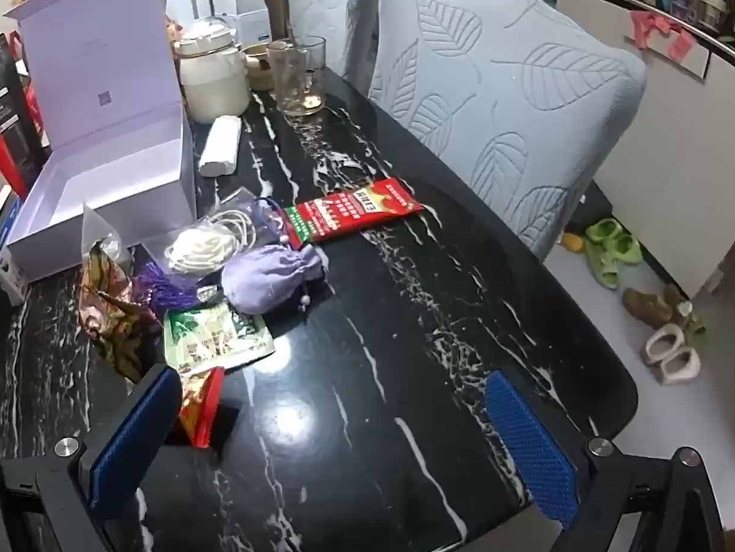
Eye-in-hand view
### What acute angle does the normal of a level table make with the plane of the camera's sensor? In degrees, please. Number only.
50

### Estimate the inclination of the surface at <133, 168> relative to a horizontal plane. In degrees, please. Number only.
2

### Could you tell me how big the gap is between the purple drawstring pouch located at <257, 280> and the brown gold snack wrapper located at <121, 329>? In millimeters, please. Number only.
61

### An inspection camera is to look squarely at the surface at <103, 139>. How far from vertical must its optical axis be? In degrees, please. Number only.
84

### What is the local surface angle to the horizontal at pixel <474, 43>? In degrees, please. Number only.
58

